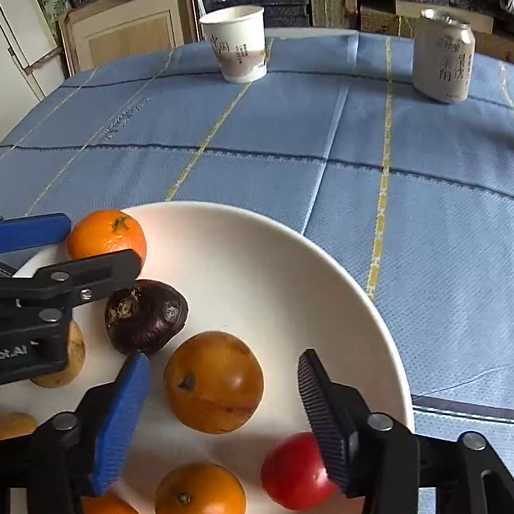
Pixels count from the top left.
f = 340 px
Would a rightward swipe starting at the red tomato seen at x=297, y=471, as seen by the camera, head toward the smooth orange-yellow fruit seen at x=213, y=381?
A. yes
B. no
B. no

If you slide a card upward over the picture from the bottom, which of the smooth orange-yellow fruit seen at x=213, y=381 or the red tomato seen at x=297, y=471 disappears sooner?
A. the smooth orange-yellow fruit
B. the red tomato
B. the red tomato

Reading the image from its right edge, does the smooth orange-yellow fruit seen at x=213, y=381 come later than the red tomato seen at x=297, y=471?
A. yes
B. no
A. yes

